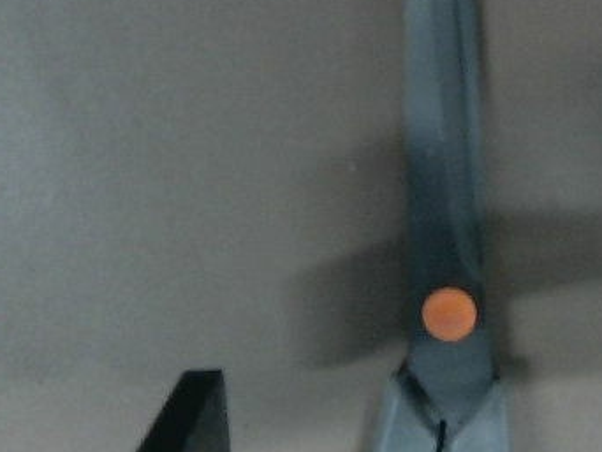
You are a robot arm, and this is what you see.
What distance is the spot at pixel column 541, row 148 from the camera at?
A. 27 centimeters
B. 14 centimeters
B
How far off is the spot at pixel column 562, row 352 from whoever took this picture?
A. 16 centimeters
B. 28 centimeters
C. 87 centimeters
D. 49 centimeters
A
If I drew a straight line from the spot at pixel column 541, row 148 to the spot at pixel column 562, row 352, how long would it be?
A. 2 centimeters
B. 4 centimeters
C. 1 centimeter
B
